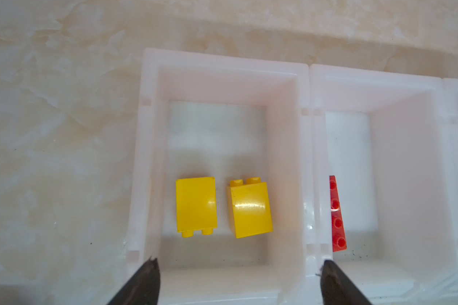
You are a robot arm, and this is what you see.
the yellow brick at (195, 190) left-right relation to gripper = left
tool tip to the yellow brick at (195, 190) along axis = 9.6 cm
